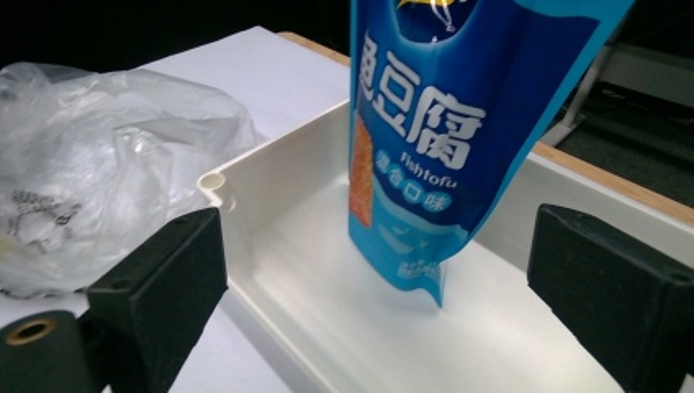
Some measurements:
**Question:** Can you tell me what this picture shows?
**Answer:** A robot gripper's open black fingers are in front of a blue fish tofu packet in a white tray, with a crumpled clear plastic bag on the left.

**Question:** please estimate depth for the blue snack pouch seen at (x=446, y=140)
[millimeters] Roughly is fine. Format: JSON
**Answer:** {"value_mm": 177}

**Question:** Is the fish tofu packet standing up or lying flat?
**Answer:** It is standing upright.

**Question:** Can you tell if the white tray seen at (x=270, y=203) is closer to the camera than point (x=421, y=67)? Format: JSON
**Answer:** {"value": false}

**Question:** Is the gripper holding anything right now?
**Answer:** No, nothing is between its fingers.

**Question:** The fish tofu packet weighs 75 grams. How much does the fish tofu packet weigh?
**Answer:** 75 grams

